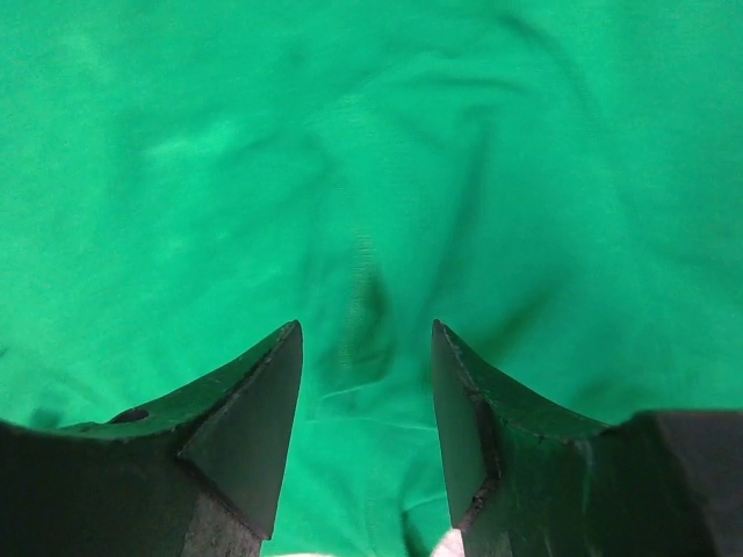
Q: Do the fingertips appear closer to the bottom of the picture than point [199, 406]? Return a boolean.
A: false
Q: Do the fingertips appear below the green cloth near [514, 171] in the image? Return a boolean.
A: true
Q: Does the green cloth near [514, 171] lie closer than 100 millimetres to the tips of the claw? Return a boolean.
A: true
